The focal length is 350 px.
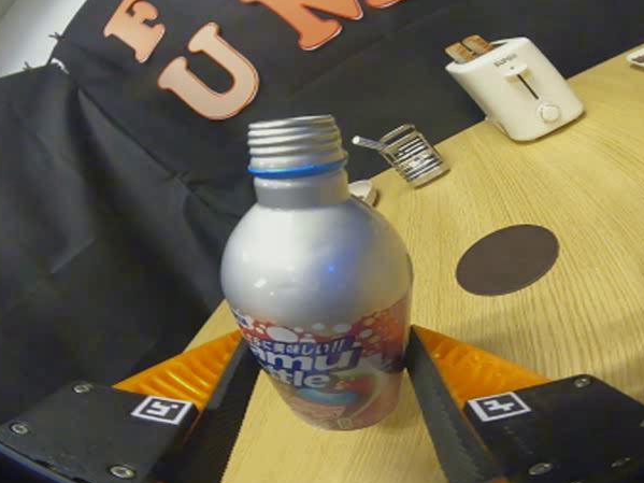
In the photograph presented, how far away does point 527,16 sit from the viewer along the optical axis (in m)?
0.527

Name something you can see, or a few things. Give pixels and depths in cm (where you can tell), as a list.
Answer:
- toaster (520, 88): 38.4 cm
- bottle (317, 270): 9.7 cm
- printed label band (320, 363)

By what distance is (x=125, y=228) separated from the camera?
1.128 metres

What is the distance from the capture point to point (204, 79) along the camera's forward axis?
2.983 feet

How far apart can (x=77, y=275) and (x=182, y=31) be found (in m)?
0.938

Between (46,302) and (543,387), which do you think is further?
(46,302)

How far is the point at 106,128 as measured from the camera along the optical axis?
1084 millimetres

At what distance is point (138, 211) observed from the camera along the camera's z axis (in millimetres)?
1186

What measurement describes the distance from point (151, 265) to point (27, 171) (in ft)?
2.020

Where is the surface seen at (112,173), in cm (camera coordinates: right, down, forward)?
(-79.4, -27.6, 114.0)

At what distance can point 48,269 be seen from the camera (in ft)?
2.866

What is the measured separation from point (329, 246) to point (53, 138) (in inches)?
54.79

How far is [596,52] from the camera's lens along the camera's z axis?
511 millimetres

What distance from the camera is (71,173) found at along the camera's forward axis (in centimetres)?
101.2

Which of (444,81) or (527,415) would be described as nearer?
(527,415)

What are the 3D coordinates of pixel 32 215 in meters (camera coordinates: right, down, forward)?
(-0.959, -0.068, 0.874)

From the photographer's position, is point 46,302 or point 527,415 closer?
point 527,415

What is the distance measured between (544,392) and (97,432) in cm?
11.5
